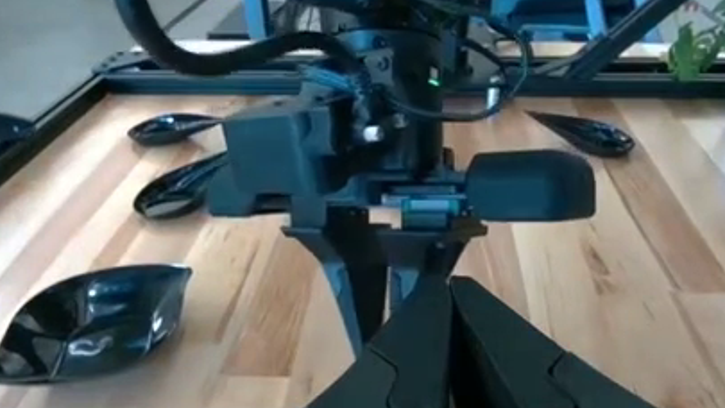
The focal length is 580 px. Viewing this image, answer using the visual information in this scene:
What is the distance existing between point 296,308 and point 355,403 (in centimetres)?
30.1

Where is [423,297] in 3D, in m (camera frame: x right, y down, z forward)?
(0.010, 0.015, 0.093)

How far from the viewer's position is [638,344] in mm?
313

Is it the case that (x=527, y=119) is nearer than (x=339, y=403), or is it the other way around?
(x=339, y=403)

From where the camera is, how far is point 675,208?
424 mm

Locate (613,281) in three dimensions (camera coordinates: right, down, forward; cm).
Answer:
(16.0, 5.0, 35.8)

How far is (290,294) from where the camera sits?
1.199ft

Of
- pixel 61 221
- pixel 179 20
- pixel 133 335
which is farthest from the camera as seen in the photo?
pixel 179 20

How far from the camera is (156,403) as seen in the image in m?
0.300

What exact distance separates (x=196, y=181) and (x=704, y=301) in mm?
369

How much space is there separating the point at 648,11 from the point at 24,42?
414.3cm

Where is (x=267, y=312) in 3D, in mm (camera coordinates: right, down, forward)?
(-56, 65, 354)

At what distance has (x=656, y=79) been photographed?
58.9cm

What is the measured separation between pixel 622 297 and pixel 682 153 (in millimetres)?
217

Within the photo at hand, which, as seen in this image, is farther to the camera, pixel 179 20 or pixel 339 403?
pixel 179 20

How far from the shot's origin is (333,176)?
0.222 meters

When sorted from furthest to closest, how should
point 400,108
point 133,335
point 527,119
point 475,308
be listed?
1. point 527,119
2. point 133,335
3. point 400,108
4. point 475,308

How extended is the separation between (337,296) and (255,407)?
0.072 metres

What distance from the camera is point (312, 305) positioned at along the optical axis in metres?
0.356

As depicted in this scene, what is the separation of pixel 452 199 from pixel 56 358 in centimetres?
21.8

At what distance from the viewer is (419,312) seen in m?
0.087

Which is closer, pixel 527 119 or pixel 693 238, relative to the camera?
pixel 693 238

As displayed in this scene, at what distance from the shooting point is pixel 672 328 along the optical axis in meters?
0.322
